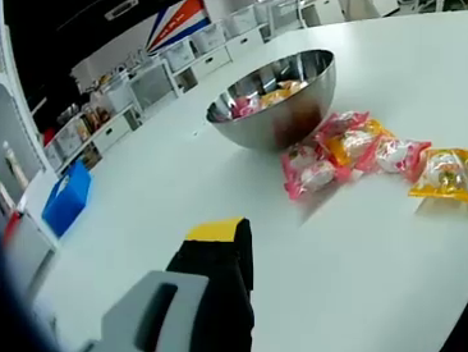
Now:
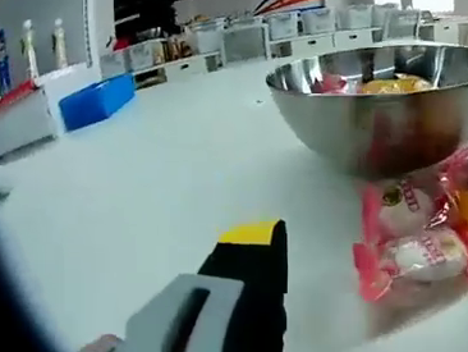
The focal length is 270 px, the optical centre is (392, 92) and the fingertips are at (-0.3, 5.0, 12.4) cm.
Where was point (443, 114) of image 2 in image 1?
[305, 104]
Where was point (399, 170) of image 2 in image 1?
[294, 141]
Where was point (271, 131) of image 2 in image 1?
[215, 150]
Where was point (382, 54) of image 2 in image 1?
[265, 72]
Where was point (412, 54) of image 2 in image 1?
[282, 67]
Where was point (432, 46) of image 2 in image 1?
[293, 55]
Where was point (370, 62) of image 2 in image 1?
[259, 81]
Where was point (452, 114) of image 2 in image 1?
[310, 102]
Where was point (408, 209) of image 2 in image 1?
[302, 157]
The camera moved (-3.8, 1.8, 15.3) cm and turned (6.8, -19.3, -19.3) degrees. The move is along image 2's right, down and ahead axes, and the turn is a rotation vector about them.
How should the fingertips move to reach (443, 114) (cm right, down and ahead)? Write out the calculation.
In image 1: (305, 104)
Lens distortion: too large to triangulate
Estimated depth: about 14.8 cm
Right of the camera = (x - centre x) * depth / focal length = (443 - 392) * 14.8 / 270 = 2.8 cm
Down from the camera = (y - centre y) * depth / focal length = (114 - 92) * 14.8 / 270 = 1.2 cm
From the fingertips = (right, down, depth) - fingertips = (2.8, 1.2, 14.8) - (-0.3, 5.0, 12.4) = (3.1, -3.8, 2.4) cm
Would the fingertips close on that exact spot? no
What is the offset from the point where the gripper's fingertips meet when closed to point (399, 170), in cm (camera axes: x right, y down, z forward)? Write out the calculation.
In image 1: (294, 141)
Lens distortion: too large to triangulate
Estimated depth: about 17.8 cm
Right of the camera: about 0.5 cm
Down from the camera: about 5.3 cm
From the fingertips = (right, down, depth) - fingertips = (0.5, 5.3, 17.8) - (-0.3, 5.0, 12.4) = (0.8, 0.3, 5.4) cm
Would the fingertips close on that exact spot? no
